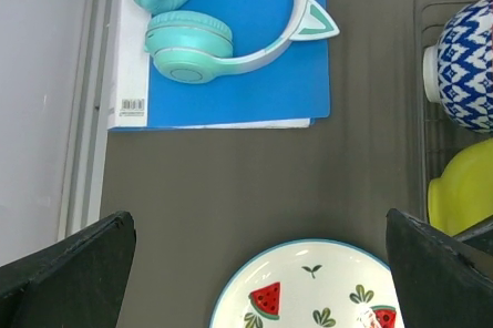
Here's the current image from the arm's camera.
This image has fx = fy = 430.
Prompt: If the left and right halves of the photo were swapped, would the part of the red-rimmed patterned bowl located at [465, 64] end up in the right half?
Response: no

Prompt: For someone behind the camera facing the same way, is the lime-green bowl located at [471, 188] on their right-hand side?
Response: yes

